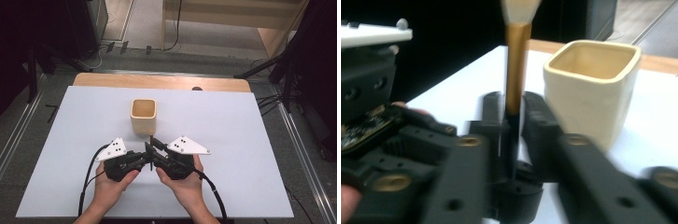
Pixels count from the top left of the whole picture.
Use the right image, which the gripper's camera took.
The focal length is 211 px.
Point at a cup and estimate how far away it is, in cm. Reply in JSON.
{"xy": [591, 87], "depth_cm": 19.7}
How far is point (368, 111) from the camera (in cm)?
13.3
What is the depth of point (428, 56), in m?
0.909
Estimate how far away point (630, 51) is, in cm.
22.7
